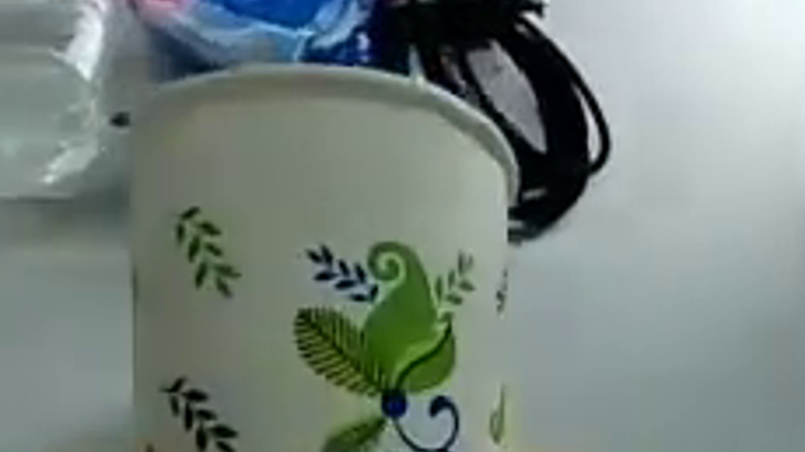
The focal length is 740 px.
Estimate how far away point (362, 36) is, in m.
0.249
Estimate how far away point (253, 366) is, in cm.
8.9
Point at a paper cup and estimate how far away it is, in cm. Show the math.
Position in the image: (316, 204)
Edge pixels: (134, 362), (502, 362)
Apparent size = 502 - 134 = 368 px
True size: about 5.2 cm
Distance = focal length * true size / apparent size = 740 * 5.2 / 368 = 10.5 cm
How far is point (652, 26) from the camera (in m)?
0.403
